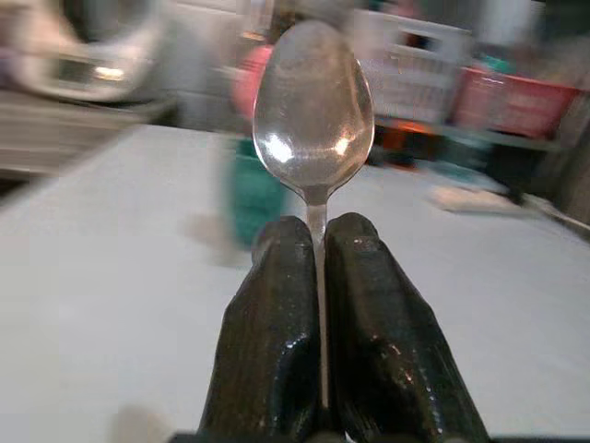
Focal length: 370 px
front-most of the metal spoon at (314, 111), the point at (80, 65):
metal spoon at (314, 111)
the point at (548, 110) camera distance (cm):
85.7
the point at (451, 132) depth beyond the point at (204, 250) (cm):
40.8
distance from the metal spoon at (314, 111) to the point at (548, 110) (cm):
94.8
distance between the point at (467, 86) and the point at (451, 132) (cm):
10.4
true distance the point at (204, 250) to the point at (464, 161) (cm):
62.2
the point at (464, 161) z distance from camera (cm):
79.3
